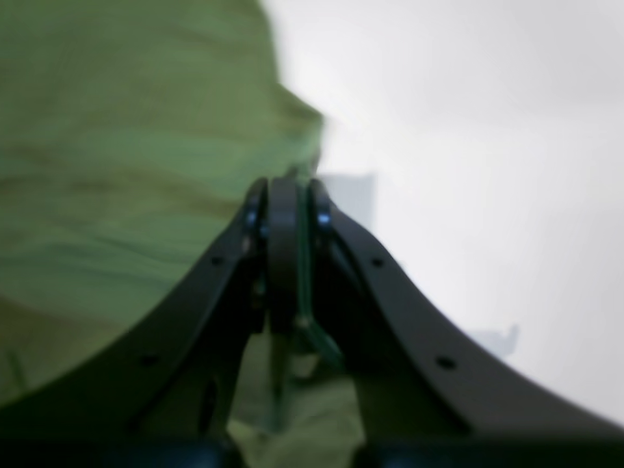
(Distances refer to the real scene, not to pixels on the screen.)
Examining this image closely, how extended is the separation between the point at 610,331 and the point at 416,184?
120 millimetres

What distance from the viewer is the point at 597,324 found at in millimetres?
175

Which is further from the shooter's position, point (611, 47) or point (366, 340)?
point (611, 47)

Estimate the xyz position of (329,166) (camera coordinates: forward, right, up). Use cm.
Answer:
(16.0, 0.7, 3.0)

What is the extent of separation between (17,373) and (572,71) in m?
0.280

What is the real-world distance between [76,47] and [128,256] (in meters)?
0.092

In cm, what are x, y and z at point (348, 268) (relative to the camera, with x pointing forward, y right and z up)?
(8.4, 0.8, -0.8)

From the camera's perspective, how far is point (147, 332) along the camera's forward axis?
0.062 metres

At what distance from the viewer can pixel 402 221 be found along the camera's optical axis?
0.543ft

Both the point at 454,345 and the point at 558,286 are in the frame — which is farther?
the point at 558,286

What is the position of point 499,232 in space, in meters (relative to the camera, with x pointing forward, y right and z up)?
(0.167, 0.085, 0.001)

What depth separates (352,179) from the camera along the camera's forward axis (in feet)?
0.530

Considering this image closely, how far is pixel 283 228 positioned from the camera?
0.093 metres

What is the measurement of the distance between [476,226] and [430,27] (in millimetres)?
87

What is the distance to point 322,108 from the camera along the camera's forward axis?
0.505ft

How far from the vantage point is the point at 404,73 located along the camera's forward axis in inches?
5.97

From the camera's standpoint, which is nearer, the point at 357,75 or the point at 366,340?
the point at 366,340

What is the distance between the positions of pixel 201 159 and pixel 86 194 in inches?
2.09

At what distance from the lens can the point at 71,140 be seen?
0.490 ft

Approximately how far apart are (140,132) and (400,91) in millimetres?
113

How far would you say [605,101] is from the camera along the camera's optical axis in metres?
0.154
